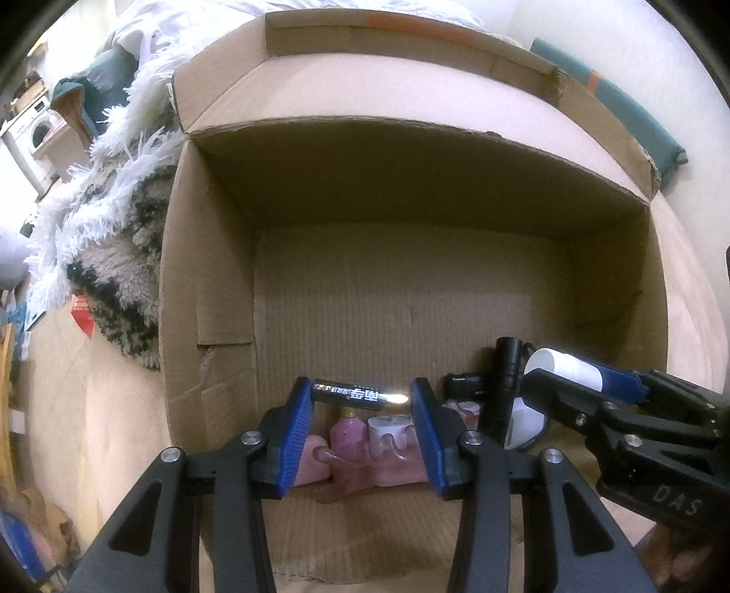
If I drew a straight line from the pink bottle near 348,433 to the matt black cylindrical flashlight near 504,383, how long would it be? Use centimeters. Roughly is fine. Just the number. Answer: 11
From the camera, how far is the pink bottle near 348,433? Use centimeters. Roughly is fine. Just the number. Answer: 16
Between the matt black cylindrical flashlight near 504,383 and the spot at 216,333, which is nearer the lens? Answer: spot at 216,333
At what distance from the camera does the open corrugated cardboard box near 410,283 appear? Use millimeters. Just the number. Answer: 190
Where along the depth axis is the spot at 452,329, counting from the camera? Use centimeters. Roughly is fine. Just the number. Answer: 19
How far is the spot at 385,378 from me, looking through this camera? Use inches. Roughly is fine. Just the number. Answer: 7
